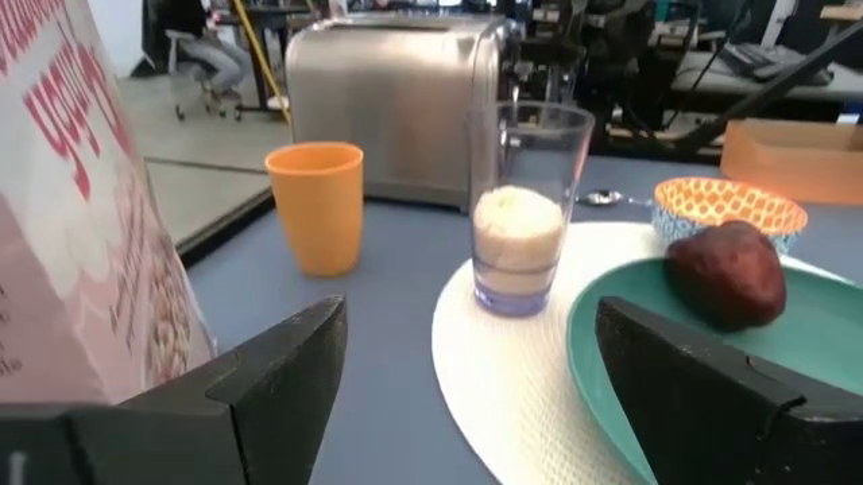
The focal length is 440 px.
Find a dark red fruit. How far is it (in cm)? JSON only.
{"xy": [723, 268], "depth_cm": 28.7}
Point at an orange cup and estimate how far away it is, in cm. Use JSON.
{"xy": [321, 240], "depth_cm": 36.7}
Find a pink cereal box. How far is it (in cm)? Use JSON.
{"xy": [103, 334], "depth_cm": 10.1}
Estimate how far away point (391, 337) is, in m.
0.33
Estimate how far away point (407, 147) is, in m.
0.49
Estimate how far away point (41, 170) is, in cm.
9.4
